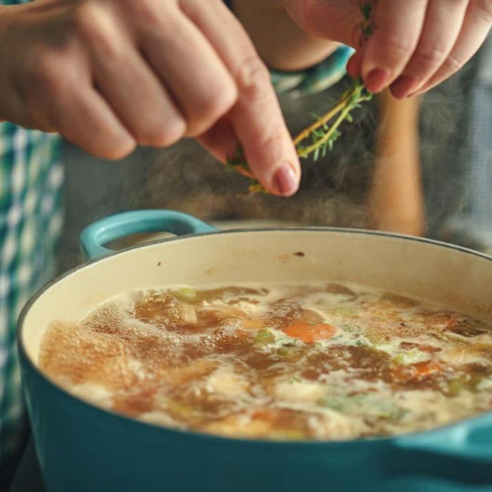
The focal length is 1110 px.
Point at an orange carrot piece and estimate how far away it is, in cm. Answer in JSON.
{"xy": [310, 331], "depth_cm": 55.0}
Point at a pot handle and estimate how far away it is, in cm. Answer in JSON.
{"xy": [136, 226], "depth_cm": 61.3}
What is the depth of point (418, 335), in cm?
55.5
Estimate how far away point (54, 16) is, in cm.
41.8
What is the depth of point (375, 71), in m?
0.488
